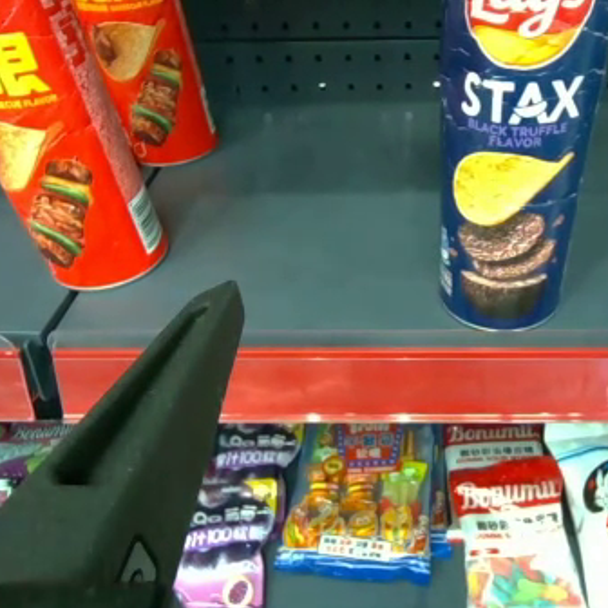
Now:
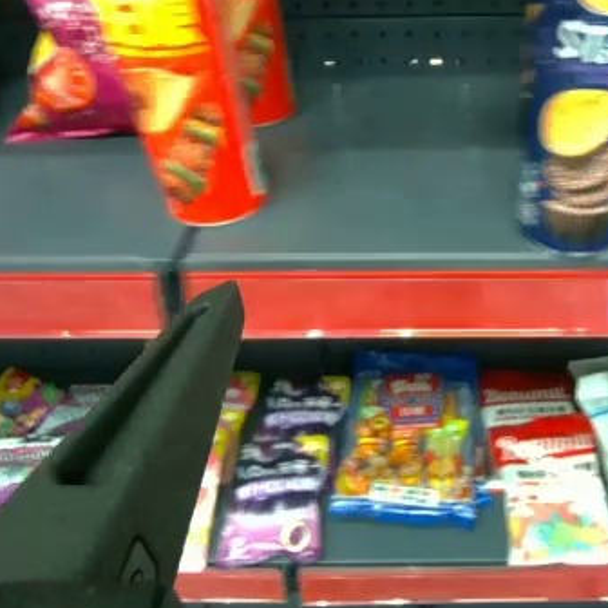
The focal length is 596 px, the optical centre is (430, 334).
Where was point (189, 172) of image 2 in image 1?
[57, 234]
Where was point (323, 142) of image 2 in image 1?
[241, 183]
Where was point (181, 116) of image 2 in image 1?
[37, 174]
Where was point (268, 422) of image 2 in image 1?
[218, 463]
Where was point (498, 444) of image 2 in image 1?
[458, 490]
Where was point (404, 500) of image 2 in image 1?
[355, 553]
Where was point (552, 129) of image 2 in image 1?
[464, 194]
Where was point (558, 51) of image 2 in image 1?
[466, 107]
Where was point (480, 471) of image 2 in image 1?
[440, 519]
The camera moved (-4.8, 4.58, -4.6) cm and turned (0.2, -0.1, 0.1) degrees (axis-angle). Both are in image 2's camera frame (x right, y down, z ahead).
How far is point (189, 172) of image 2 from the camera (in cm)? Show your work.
Same point in image 1: (57, 234)
Lens distortion: small
Corrected for the turn = (57, 234) rotated by (-0.2, 0.1, -0.1) degrees = (58, 237)
Disparity in x = 58 − 189 = -131 px
Pixels from centre = 58 − 430 = -372 px
Depth = (focal length × move right − pixels from centre × move ahead) / disparity = (596 × (-4.8) − (-372) × (-4.6)) / (-131) = (-2860.8 − 1711.2) / (-131) = -4572 / (-131) = 34.9 cm
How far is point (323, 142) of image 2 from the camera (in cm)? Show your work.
Same point in image 1: (241, 183)
Lens distortion: small
Corrected for the turn = (241, 183) rotated by (-0.2, 0.1, -0.1) degrees = (242, 186)
Disparity in x = 242 − 323 = -81 px
Pixels from centre = 242 − 430 = -188 px
Depth = (focal length × move right − pixels from centre × move ahead) / disparity = (596 × (-4.8) − (-188) × (-4.6)) / (-81) = (-2860.8 − 864.8) / (-81) = -3725.6 / (-81) = 46.0 cm
